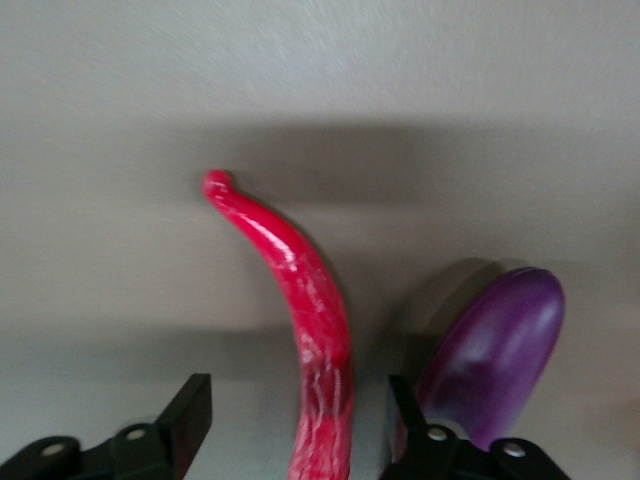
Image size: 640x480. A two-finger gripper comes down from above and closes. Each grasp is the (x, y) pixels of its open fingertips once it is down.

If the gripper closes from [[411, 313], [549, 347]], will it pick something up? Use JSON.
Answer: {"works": true}

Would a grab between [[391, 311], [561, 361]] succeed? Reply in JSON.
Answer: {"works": true}

